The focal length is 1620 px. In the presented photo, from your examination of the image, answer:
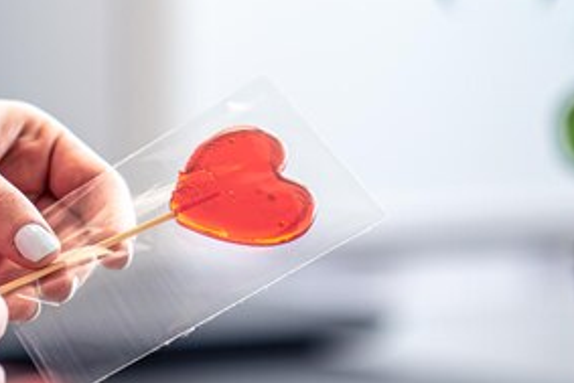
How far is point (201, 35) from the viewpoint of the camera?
11.7ft

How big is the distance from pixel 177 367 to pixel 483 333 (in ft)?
7.61

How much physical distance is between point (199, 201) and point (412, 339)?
10.5 feet

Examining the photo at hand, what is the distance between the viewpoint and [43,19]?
372 cm

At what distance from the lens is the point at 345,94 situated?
12.5ft

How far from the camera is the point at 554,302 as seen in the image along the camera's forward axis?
4.35 metres

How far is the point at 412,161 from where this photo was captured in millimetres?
3937

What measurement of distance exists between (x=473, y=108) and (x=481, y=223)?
0.29 m

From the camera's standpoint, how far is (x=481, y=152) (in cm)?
413

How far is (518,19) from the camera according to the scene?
166 inches

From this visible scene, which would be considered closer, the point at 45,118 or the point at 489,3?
the point at 45,118

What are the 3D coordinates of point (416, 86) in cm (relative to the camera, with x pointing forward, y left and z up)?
(397, -32, 26)

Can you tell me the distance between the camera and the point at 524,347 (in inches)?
170

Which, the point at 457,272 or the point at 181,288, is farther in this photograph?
the point at 457,272

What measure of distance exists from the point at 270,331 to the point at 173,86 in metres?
1.51

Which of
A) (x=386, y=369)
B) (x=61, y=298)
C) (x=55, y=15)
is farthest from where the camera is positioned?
(x=55, y=15)

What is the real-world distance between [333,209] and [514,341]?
347 cm

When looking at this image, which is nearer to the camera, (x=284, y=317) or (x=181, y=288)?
(x=181, y=288)

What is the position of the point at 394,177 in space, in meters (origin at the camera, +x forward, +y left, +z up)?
(3.90, -0.26, 0.03)

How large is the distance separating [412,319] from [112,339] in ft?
10.4

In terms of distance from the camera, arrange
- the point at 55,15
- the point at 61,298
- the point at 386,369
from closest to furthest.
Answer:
the point at 61,298, the point at 386,369, the point at 55,15

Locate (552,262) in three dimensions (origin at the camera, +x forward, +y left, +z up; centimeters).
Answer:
(436, -71, -19)

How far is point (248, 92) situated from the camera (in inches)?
37.6
